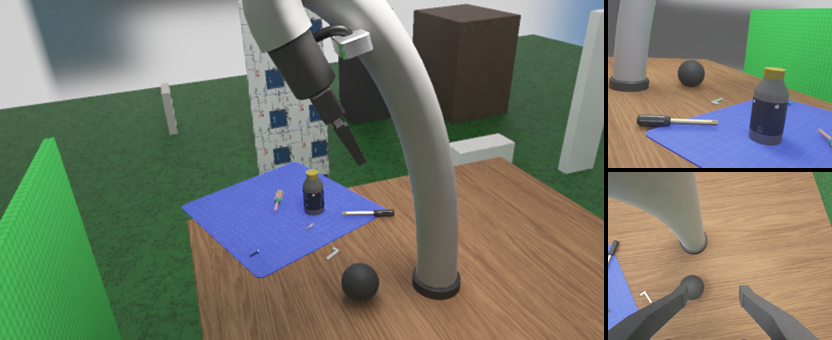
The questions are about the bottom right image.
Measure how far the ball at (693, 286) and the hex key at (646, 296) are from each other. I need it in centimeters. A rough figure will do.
Around 16 centimeters, point to point.

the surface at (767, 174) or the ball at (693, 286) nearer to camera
Going with the ball at (693, 286).

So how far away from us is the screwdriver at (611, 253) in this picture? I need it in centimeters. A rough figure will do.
About 46 centimeters.

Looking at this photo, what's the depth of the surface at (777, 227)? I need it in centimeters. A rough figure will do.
Roughly 53 centimeters.

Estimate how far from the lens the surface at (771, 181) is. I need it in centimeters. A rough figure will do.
Around 58 centimeters.

